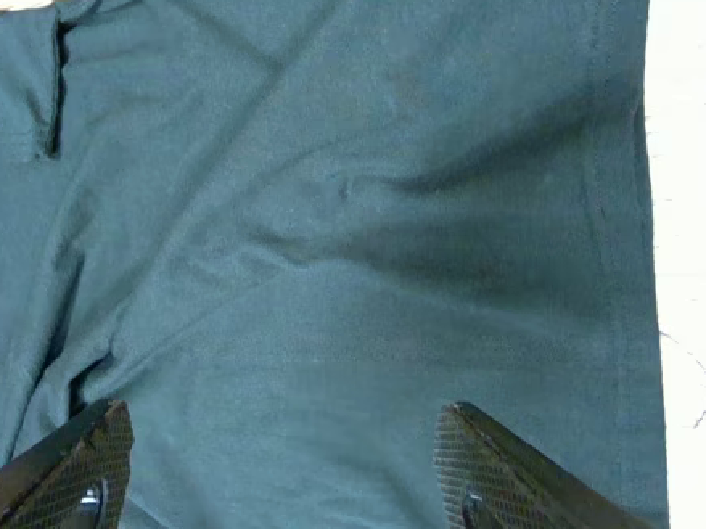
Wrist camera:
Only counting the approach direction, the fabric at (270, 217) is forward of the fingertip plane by 19.3 cm.
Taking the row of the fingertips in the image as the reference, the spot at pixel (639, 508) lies below it.
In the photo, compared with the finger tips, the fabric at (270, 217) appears higher.
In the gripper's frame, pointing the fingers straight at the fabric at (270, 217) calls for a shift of 0.7 cm left and 3.8 cm down.
